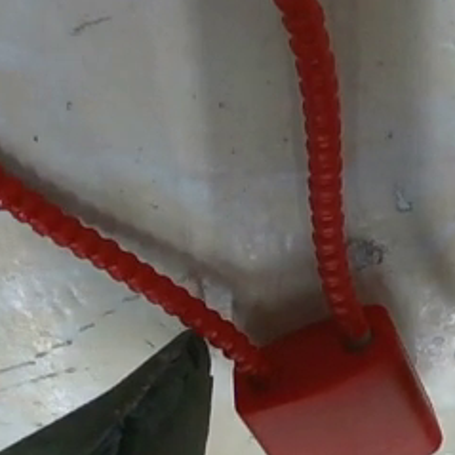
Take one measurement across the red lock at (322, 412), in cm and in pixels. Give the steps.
Actual size ≈ 3.2 cm
Opposite edges: (260, 442), (413, 370)
Size in the image = √((413 - 260)² + (442 - 370)²) = 169 px
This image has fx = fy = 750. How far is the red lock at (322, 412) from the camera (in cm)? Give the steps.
Depth = focal length · actual size / size in the image = 750 · 3.2 / 169 = 14.2 cm
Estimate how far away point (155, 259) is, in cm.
13.4
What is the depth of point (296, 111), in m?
0.116
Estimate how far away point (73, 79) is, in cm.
10.9
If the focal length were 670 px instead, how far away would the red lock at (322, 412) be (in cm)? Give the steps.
Depth = focal length · actual size / size in the image = 670 · 3.2 / 169 = 12.7 cm
